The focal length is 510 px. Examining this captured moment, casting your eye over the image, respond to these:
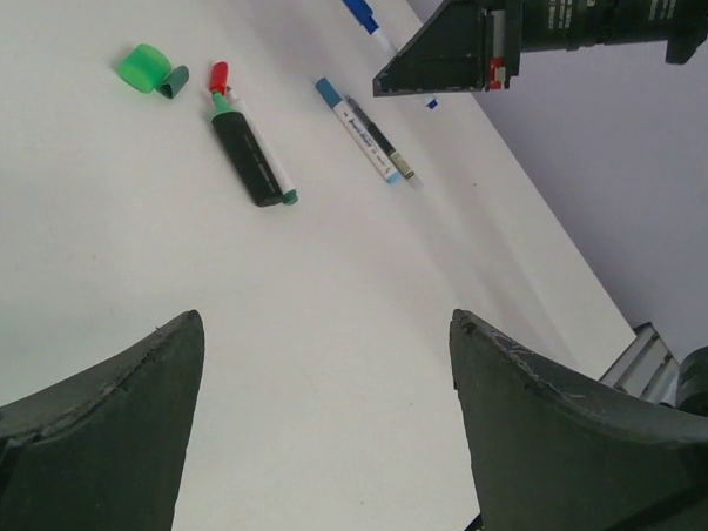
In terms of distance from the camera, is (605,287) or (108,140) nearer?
(108,140)

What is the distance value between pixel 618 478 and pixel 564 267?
24.17 inches

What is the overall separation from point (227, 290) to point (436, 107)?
440mm

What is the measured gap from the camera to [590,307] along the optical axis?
0.617m

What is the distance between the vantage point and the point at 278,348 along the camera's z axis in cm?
30.2

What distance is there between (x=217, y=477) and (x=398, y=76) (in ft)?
0.959

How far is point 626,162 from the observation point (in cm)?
68.8

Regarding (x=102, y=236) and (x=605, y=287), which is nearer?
(x=102, y=236)

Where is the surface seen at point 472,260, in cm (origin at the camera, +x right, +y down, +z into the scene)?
(11.5, -0.5, 49.9)

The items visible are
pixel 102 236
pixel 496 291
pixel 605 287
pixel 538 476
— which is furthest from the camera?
pixel 605 287

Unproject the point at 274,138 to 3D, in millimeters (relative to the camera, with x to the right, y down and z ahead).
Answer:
(-65, -102, 403)

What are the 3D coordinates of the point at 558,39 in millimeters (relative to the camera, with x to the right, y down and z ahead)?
(132, -147, 331)

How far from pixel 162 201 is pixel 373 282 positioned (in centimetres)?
16.5

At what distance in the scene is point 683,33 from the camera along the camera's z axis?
31.5cm

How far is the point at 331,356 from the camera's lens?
1.063 ft

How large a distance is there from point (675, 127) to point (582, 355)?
1.089ft

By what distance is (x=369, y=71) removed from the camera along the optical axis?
57.7 centimetres

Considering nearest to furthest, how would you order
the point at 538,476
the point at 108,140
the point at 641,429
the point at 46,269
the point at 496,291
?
the point at 641,429 < the point at 538,476 < the point at 46,269 < the point at 108,140 < the point at 496,291

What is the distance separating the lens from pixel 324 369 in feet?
1.034

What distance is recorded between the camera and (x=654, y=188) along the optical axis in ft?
2.209

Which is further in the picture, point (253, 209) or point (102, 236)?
point (253, 209)

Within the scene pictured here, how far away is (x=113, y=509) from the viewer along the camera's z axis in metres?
0.086

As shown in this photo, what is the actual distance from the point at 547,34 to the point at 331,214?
19.3cm
